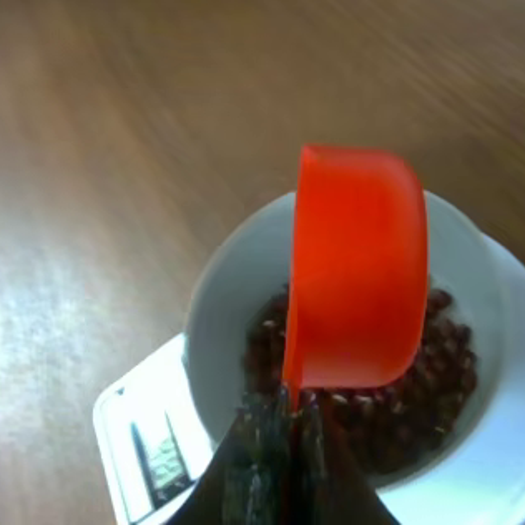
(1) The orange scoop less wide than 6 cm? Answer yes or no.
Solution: Yes
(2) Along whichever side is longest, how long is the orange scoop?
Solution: Around 4.8 cm
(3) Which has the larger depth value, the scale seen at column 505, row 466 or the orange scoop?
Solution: The scale
